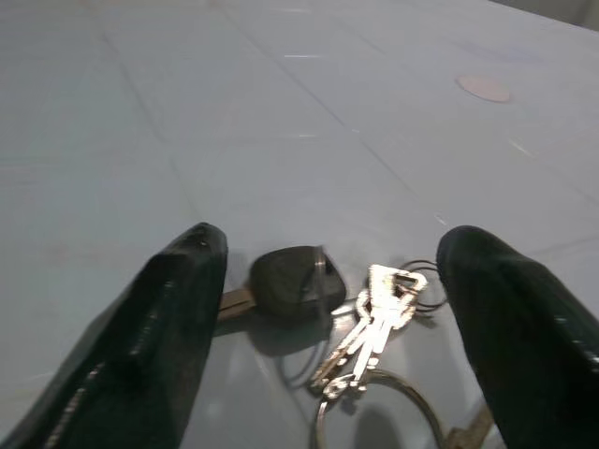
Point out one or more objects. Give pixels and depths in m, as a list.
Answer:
- keys [360,323]: 0.137 m

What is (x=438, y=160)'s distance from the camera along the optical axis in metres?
0.23

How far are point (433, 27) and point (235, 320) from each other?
42.9cm

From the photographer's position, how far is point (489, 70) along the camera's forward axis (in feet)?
1.18

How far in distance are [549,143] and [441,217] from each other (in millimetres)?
146

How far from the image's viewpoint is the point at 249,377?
0.12 m

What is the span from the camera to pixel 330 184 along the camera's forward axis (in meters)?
0.20

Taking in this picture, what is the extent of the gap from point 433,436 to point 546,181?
187 millimetres

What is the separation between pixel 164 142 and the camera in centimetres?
20.0

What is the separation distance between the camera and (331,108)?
0.26 meters

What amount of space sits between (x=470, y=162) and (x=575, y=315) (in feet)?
0.63

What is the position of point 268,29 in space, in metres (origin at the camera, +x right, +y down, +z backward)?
(-0.027, -0.171, -0.342)

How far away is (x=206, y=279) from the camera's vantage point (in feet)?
0.27

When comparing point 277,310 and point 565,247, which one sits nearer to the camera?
point 277,310

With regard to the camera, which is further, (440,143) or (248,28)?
(248,28)

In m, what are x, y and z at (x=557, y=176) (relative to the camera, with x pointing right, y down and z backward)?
(0.165, -0.027, -0.240)

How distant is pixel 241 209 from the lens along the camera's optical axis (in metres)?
0.17

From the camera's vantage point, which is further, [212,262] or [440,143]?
[440,143]
